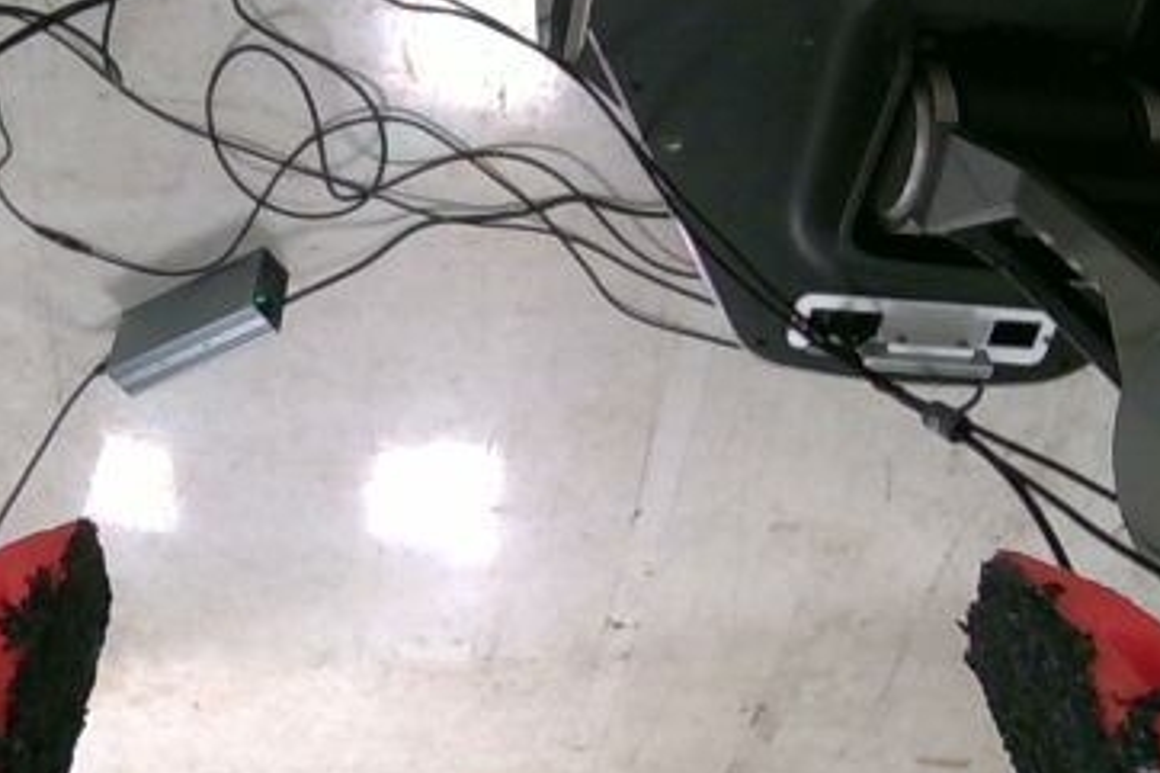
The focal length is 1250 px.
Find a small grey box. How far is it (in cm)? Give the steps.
Location: (222, 309)
Endpoints: (107, 362), (288, 280)
Span in the image = √((288 - 107)² + (362 - 280)²) = 199 px
True span ≈ 21.9 cm
Distance = focal length · true span / span in the image = 1250 · 21.9 / 199 = 137.6 cm
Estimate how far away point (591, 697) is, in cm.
197.1
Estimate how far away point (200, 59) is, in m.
1.237
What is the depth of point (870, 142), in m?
0.895
